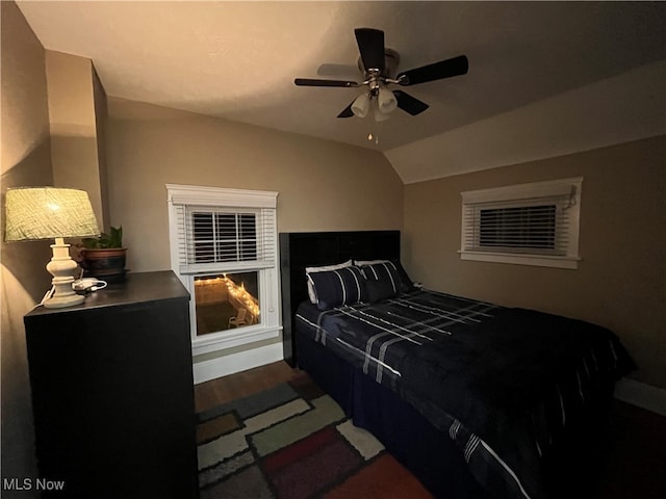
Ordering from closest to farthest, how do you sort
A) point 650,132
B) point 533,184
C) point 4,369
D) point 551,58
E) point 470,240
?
point 4,369
point 551,58
point 650,132
point 533,184
point 470,240

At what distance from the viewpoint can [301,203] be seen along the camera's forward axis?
301 cm

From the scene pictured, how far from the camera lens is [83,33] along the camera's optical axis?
147 cm

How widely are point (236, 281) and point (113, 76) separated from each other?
73.6 inches

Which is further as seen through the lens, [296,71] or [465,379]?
[296,71]

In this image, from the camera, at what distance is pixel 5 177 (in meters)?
1.12

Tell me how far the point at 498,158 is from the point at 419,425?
2.72 metres

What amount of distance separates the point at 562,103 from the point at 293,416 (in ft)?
10.6

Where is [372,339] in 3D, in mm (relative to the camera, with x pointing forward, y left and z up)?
(1848, -266, -613)

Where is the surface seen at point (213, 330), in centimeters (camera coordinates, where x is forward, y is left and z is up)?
(268, 118, -80)

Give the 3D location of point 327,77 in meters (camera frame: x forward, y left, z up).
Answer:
(1.87, 0.04, 1.19)

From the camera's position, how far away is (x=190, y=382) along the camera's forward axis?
1183 millimetres

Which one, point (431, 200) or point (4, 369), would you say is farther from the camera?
point (431, 200)

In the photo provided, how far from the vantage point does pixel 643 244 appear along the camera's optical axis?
2.12m

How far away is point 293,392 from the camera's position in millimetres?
2346

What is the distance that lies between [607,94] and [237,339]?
3648 millimetres

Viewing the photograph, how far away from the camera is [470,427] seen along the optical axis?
1.20m

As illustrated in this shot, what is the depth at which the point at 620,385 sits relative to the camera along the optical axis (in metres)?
2.24

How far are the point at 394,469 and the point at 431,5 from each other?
247 centimetres

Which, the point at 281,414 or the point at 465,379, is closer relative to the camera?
the point at 465,379

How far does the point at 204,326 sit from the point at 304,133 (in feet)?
7.38

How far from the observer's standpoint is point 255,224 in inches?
110

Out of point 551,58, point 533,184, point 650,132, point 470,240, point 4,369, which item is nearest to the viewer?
point 4,369
